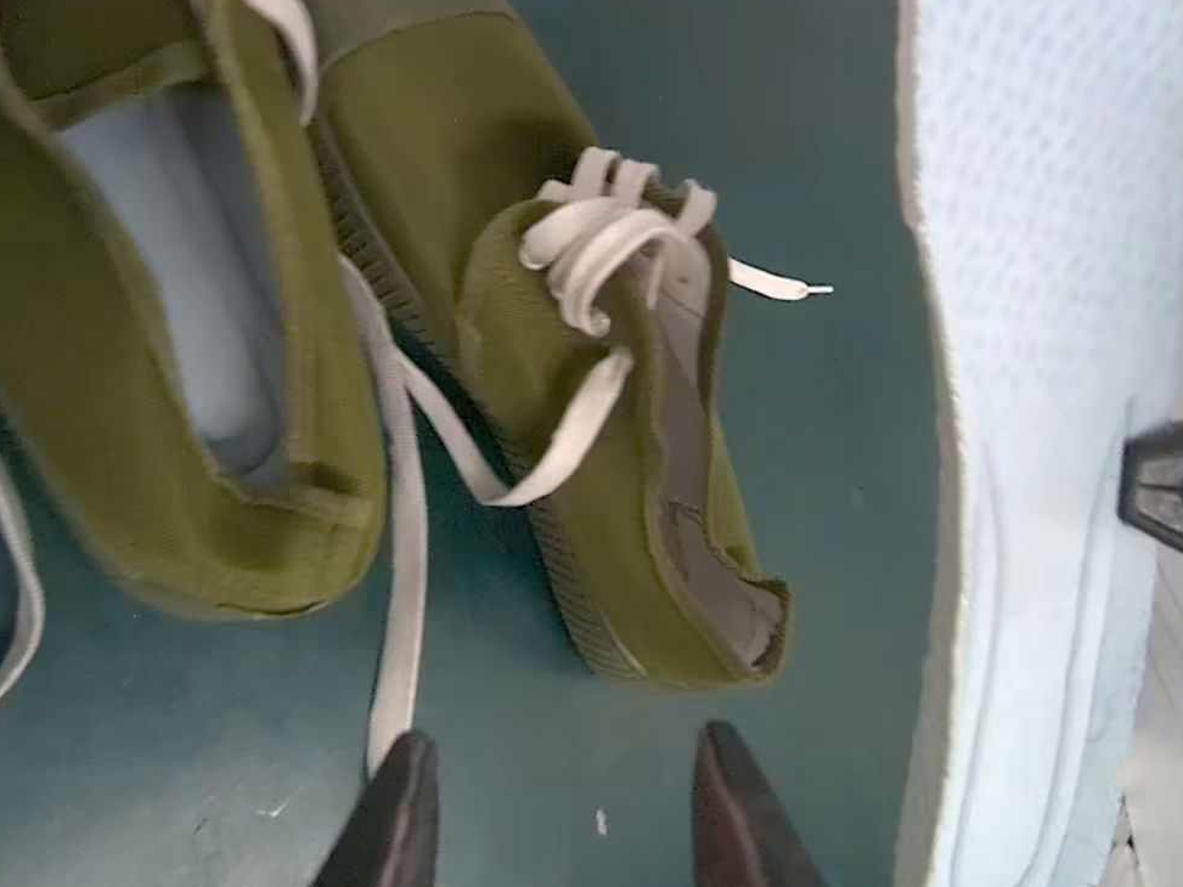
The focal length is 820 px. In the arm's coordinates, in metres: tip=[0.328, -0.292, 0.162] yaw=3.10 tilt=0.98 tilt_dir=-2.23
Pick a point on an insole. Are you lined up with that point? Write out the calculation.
Insole: at (153, 188)
Going straight down, the gripper lands at: (169, 677)
Offset right in the picture ≈ -0.027 m
Offset up in the picture ≈ 0.101 m
Picture right, in the arm's axes = (cos(yaw), sin(yaw)) = (cos(3.10), sin(3.10)) = (-0.999, 0.042)
Picture up, in the arm's axes = (-sin(yaw), cos(yaw)) = (-0.042, -0.999)
Move = offset right * picture right + offset up * picture up = -0.027 * (-0.999, 0.042) + 0.101 * (-0.042, -0.999) = (0.023, -0.102) m
Goal = tip + move = (0.328, -0.292) + (0.023, -0.102) = (0.351, -0.394) m
Length of the move = sqrt(0.023^2 + (-0.102)^2) = 0.105 m
Lined up (within 0.02 m)? 0.105 >= 0.02, so no
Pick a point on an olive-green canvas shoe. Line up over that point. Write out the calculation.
Olive-green canvas shoe: at (527, 249)
Going straight down, the gripper lands at: (169, 677)
Offset right in the picture ≈ 0.061 m
Offset up in the picture ≈ 0.103 m
Picture right, in the arm's axes = (cos(yaw), sin(yaw)) = (cos(3.10), sin(3.10)) = (-0.999, 0.042)
Picture up, in the arm's axes = (-sin(yaw), cos(yaw)) = (-0.042, -0.999)
Move = offset right * picture right + offset up * picture up = 0.061 * (-0.999, 0.042) + 0.103 * (-0.042, -0.999) = (-0.065, -0.100) m
Goal = tip + move = (0.328, -0.292) + (-0.065, -0.100) = (0.263, -0.392) m
Length of the move = sqrt((-0.065)^2 + (-0.100)^2) = 0.119 m
Lined up to begin with (within 0.02 m)? 0.119 >= 0.02, so no
